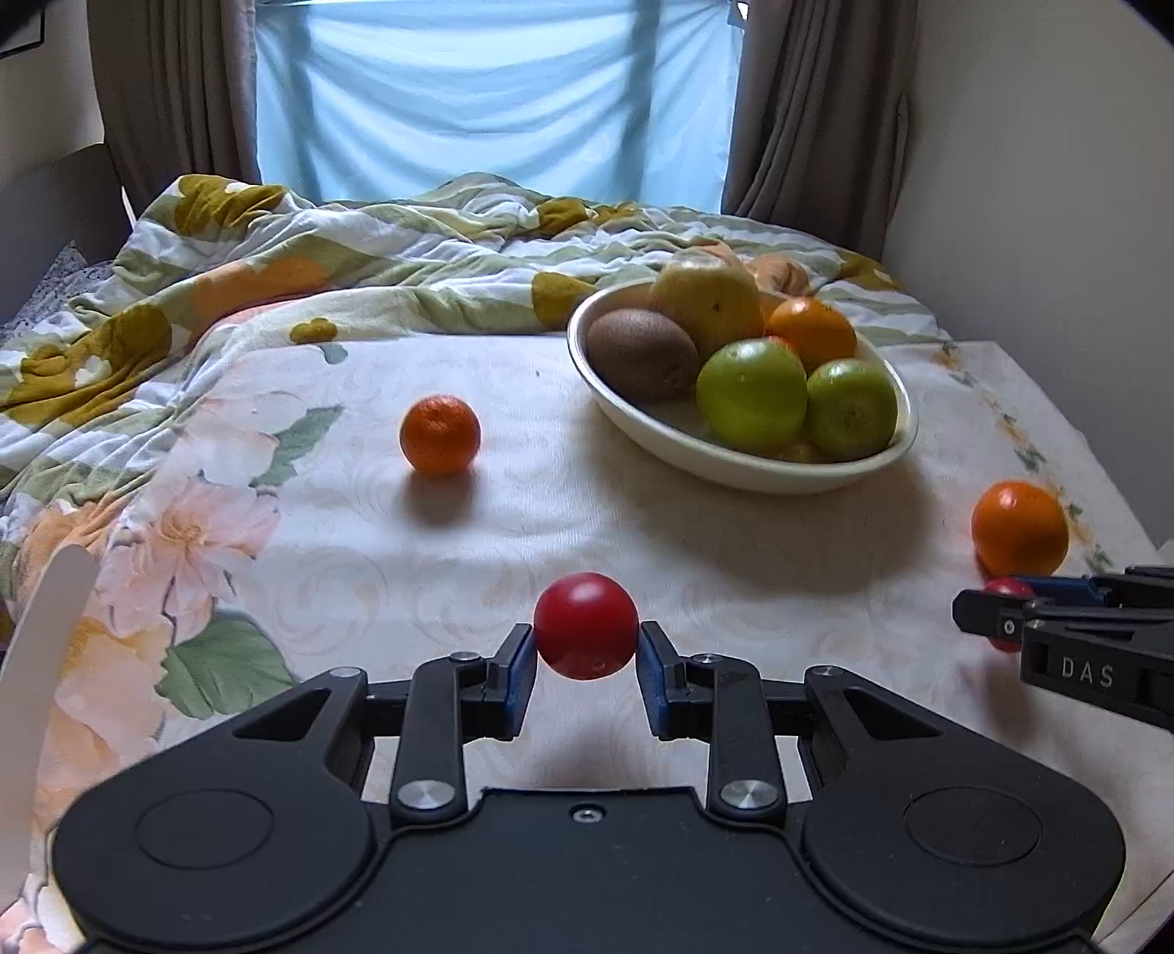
I'm about to grab the round red tomato at x=585, y=617. How wide is it? Answer in centimetres. A rough figure will do. Leave out the unit.

3

Which is further into the scene, the round red tomato at x=585, y=617 or the green apple at x=850, y=392?

green apple

So how far is the round red tomato at x=585, y=617 from the green apple at x=850, y=392? Answer in centimetres. A rough figure will do. Leave out the unit.

18

